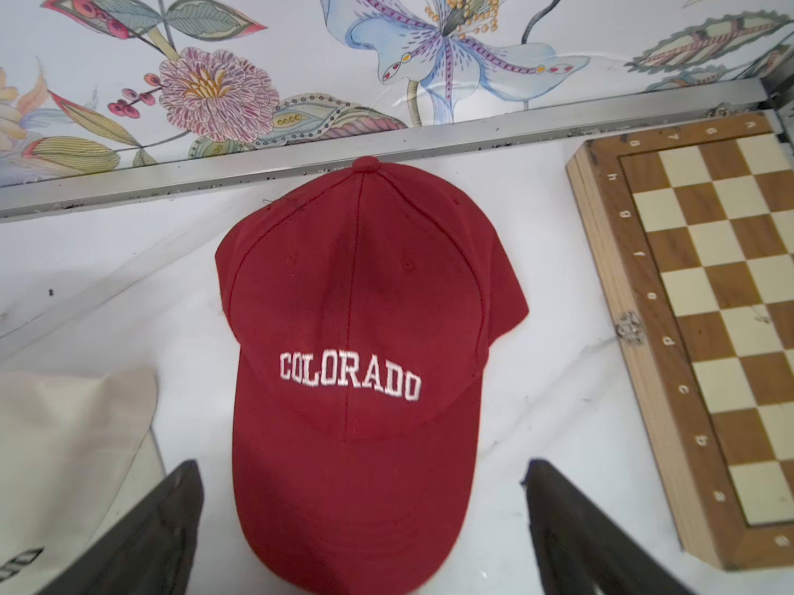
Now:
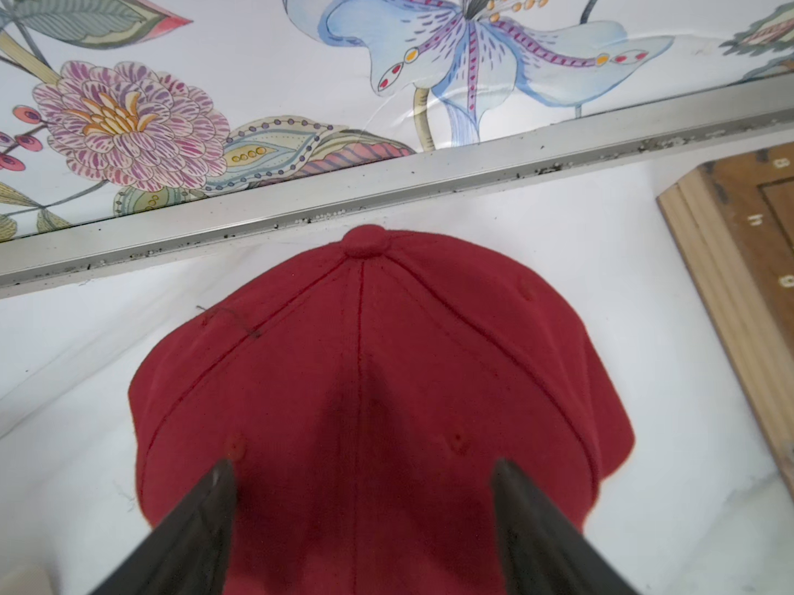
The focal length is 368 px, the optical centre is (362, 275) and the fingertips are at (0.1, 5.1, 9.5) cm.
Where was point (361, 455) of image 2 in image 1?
[355, 268]
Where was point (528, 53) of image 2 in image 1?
[487, 61]
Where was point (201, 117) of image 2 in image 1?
[261, 90]
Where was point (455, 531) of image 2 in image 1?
[401, 306]
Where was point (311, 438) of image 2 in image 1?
[329, 259]
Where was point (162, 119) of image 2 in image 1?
[236, 89]
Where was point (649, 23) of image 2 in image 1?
[572, 46]
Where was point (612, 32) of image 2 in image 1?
[545, 51]
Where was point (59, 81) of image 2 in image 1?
[178, 59]
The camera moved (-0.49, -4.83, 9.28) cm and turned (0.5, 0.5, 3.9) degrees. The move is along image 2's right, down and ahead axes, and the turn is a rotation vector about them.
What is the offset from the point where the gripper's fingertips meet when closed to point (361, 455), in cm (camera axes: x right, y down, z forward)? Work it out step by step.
Same point in image 1: (355, 268)
Lens distortion: small
Corrected for the turn = (355, 268) rotated by (-0.5, -0.5, -3.9) degrees = (351, 272)
Disparity in y = 272 − 455 = -183 px
Pixels from centre = 272 − 275 = -3 px
Depth = (focal length × move down − pixels from centre × move ahead) ÷ disparity = (368 × (-4.83) − (-3) × 9.28) ÷ (-183) = (-1777.44 − (-27.84)) ÷ (-183) = -1749.6 ÷ (-183) = 9.6 cm
Right of the camera ≈ 0.0 cm
Down from the camera ≈ 4.4 cm
From the fingertips = (right, down, depth) − fingertips = (0.0, 4.4, 9.6) − (0.1, 5.1, 9.5) = (-0.1, -0.7, 0.1) cm
Between the fingers? yes
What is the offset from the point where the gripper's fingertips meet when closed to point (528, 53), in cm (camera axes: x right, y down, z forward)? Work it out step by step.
Same point in image 1: (487, 61)
Lens distortion: small
Corrected for the turn = (487, 61) rotated by (-0.5, -0.5, -3.9) degrees = (468, 58)
Disparity in x = 468 − 528 = -60 px
Pixels from centre = 468 − 362 = 106 px
Depth = (focal length × move right − pixels from centre × move ahead) ÷ disparity = (368 × (-0.49) − 106 × 9.28) ÷ (-60) = (-180.32 − 983.68) ÷ (-60) = -1164 ÷ (-60) = 19.4 cm
Right of the camera ≈ 8.7 cm
Down from the camera ≈ -11.0 cm
From the fingertips = (right, down, depth) − fingertips = (8.7, -11.0, 19.4) − (0.1, 5.1, 9.5) = (8.6, -16.1, 9.9) cm
Between the fingers? no
